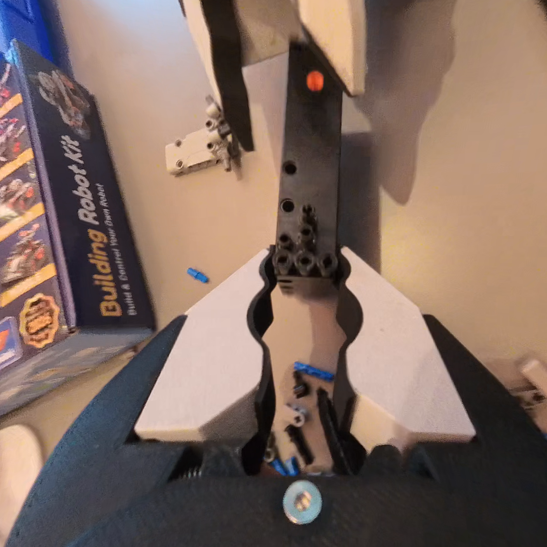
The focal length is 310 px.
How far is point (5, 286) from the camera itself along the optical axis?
213 millimetres

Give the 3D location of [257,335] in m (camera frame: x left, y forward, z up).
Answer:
(0.004, 0.093, -0.019)

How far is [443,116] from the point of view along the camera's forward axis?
16.8 cm

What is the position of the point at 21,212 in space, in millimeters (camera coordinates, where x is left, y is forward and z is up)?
(156, 217, 38)

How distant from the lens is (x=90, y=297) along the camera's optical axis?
20.0 centimetres

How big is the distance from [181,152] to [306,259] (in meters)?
0.165

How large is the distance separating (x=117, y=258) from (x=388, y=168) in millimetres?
190

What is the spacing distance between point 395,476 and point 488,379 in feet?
0.113

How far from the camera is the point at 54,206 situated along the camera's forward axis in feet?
0.688

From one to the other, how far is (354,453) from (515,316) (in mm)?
109

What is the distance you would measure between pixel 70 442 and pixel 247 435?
0.035 meters

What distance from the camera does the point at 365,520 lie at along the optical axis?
0.044 m

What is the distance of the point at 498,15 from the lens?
16.1 centimetres

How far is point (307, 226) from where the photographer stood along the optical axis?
11.7cm

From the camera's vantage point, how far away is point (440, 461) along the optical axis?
0.054 metres

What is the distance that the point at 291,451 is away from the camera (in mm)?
182

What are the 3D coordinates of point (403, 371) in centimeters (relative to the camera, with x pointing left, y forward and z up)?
(-3.2, 7.2, -2.4)
